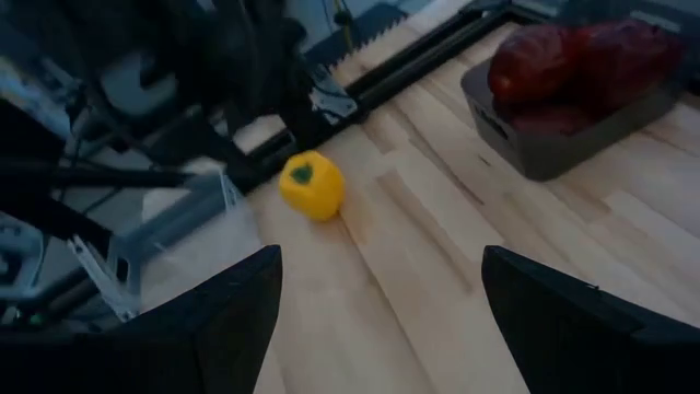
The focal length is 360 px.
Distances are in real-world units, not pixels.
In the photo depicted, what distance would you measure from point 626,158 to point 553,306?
1.232 feet

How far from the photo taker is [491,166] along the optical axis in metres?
0.42

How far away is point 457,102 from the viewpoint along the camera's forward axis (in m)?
0.51

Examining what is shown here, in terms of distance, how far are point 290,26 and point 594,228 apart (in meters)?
0.35

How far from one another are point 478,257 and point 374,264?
0.373ft

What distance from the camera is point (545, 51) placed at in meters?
0.33

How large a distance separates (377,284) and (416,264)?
0.05 metres

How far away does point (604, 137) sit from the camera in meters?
0.36

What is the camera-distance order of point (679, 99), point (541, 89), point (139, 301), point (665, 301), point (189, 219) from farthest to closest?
point (189, 219) → point (139, 301) → point (679, 99) → point (541, 89) → point (665, 301)

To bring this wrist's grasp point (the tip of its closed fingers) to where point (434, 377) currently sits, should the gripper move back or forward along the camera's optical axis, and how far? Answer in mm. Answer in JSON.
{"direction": "forward", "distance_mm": 206}

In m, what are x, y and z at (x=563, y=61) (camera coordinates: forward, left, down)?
(0.326, -0.195, -0.127)

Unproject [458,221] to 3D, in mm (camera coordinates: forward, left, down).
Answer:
(395, -118, 24)

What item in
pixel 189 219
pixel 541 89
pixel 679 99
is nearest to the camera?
pixel 541 89

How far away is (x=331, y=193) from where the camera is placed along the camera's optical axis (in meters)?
0.44

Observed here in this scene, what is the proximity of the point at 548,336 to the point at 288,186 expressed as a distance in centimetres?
38.1

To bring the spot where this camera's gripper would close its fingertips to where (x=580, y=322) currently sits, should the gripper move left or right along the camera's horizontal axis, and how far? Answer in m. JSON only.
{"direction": "right", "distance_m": 0.033}

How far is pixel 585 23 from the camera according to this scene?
41.0cm

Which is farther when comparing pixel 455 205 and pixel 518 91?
pixel 455 205

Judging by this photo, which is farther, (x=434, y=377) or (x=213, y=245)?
(x=213, y=245)

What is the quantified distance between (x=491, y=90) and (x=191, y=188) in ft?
1.40

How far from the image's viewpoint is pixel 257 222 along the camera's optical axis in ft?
1.74

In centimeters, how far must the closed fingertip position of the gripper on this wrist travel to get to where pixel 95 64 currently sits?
22.7

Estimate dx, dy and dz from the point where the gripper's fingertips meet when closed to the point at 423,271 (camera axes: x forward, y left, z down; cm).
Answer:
(26.9, -6.5, 5.8)

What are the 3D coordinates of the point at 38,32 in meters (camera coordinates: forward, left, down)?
(0.204, 0.181, -0.097)

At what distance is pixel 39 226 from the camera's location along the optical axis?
47.6 centimetres

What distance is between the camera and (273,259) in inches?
3.68

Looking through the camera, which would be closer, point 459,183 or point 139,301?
point 459,183
